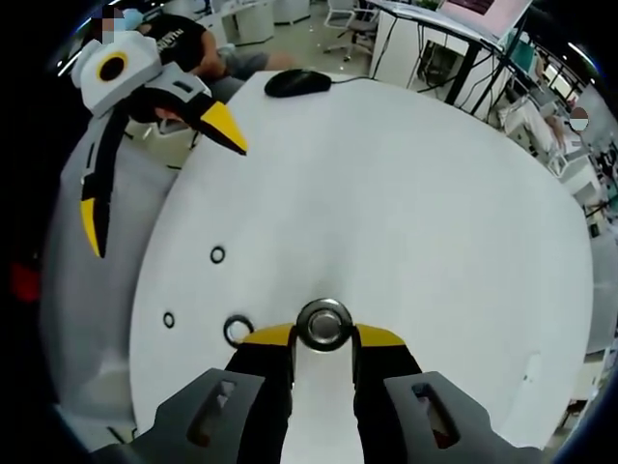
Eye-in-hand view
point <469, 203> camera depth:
21cm.
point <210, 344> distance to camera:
16cm.
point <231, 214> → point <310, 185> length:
9cm.
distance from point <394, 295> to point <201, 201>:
23cm.
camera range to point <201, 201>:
21cm.
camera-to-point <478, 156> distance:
24cm.
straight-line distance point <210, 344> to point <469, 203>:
34cm.
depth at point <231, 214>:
21cm.
